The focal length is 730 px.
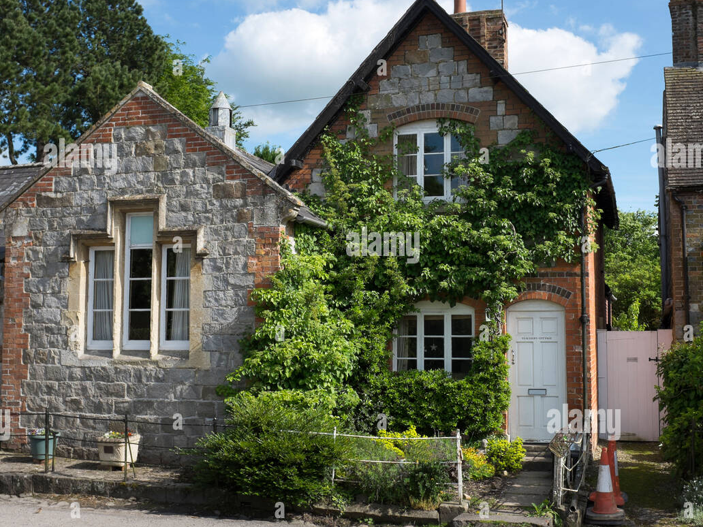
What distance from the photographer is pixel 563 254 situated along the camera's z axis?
1191cm

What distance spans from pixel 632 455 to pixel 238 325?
7.73 meters

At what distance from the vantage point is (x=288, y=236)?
11.9m

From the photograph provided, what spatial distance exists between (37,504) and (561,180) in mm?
9407

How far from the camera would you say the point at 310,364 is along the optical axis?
35.7 ft

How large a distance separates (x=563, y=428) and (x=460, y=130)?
545 cm

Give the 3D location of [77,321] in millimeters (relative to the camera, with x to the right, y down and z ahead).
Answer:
(-4674, 985, 12597)

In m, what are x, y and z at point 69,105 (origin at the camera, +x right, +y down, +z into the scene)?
(-12.77, -7.14, 33.63)

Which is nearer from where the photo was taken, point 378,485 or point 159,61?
point 378,485

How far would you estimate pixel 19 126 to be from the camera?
102 feet

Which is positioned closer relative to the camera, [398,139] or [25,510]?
[25,510]

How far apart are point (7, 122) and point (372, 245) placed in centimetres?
2456

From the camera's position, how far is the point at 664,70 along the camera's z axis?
655 inches

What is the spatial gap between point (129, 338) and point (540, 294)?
7.02 metres

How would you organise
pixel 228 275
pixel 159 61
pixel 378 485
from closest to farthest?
pixel 378 485 → pixel 228 275 → pixel 159 61

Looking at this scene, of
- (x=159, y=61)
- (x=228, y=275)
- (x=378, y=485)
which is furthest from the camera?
(x=159, y=61)

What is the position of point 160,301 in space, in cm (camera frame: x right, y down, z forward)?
(-320, 64, 1232)

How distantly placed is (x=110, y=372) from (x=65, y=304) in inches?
58.8

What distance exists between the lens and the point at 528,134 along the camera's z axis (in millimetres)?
12400

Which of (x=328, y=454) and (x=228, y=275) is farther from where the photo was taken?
(x=228, y=275)

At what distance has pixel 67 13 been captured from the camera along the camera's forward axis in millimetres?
34643

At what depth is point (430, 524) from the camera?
8.86 metres

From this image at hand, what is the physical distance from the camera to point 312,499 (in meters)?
9.34
